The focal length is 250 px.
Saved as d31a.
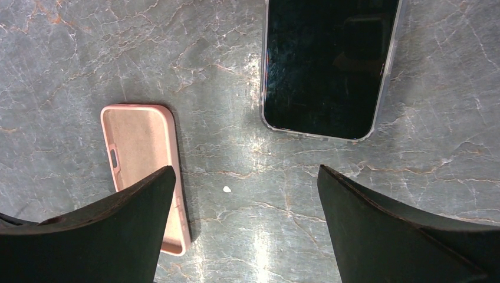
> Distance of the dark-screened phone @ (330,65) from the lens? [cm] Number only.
15.0
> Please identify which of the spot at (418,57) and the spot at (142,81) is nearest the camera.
spot at (418,57)
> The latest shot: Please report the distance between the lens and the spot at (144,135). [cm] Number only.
23.4
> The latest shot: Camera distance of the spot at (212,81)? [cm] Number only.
19.2
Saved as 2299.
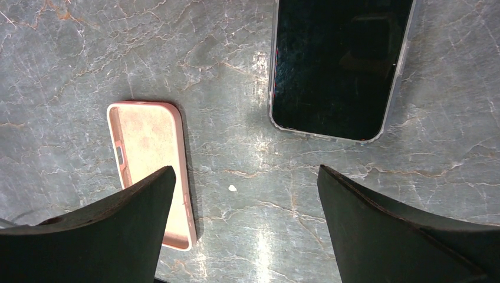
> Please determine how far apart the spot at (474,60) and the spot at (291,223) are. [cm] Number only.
16.0
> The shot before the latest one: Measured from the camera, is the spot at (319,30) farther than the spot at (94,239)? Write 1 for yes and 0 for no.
1
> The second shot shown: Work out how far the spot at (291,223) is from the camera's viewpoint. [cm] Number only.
21.1
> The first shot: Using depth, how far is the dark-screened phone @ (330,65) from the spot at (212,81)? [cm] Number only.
8.6
